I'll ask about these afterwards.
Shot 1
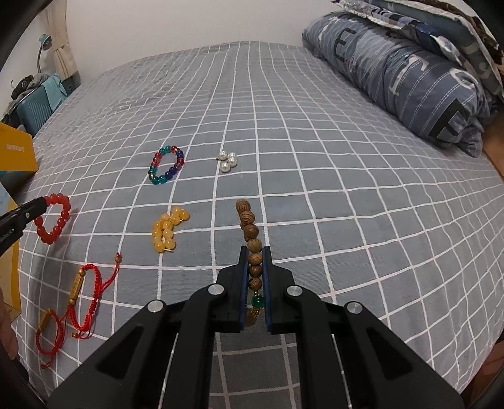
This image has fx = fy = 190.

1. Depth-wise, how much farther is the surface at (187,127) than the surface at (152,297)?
My estimate is 17.7 centimeters.
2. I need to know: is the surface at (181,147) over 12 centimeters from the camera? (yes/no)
Yes.
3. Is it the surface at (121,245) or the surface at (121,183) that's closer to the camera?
The surface at (121,245) is nearer the lens.
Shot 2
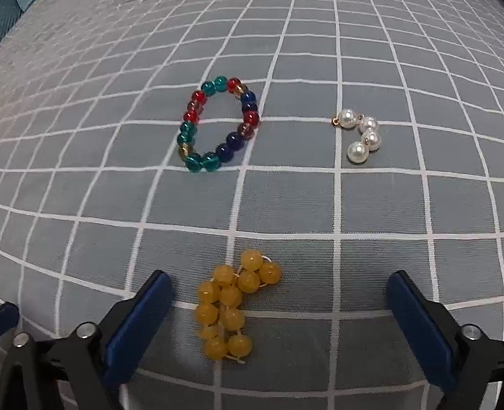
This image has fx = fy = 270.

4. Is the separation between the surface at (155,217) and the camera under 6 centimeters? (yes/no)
No.
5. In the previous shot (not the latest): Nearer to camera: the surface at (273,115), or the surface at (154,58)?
Pretty sure it's the surface at (273,115).
